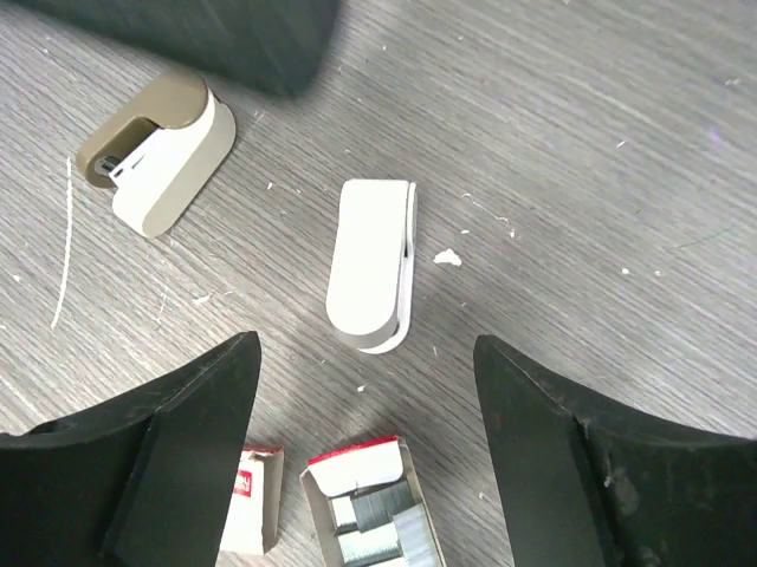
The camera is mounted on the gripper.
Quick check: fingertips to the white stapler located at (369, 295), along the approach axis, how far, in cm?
1.0 centimetres
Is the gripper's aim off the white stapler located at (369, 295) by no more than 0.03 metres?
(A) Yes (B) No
(A) Yes
